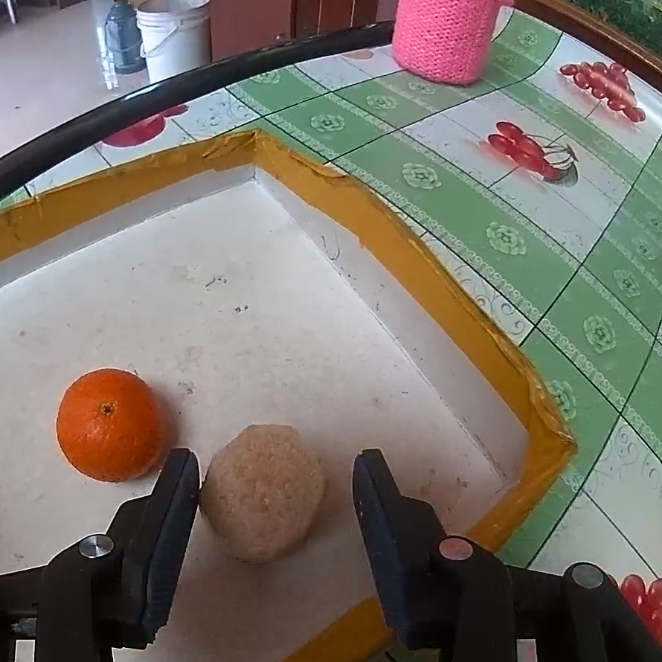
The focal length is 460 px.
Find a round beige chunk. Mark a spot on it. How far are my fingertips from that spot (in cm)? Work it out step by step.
Where the fingertips would meet: at (274, 468), depth ~ 12.9 cm
Round beige chunk: at (264, 482), depth ~ 11.4 cm
Forward = object depth - fingertip depth = 11.4 - 12.9 = -1.5 cm
Right of the fingertips ~ -0.3 cm
Down from the fingertips ~ 0.0 cm
Straight-line distance = sqrt(forward**2 + right**2 + down**2) = sqrt((-1.5)**2 + (-0.3)**2 + 0.0**2) = 1.5 cm
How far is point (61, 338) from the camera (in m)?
0.169
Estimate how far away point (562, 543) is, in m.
0.131
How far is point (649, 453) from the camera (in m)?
0.147
